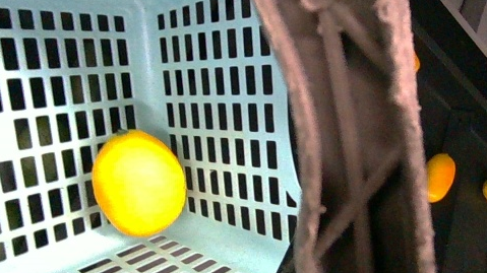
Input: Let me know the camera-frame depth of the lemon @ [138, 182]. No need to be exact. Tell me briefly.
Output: That's 288 mm.
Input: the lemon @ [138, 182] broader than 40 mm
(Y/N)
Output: Y.
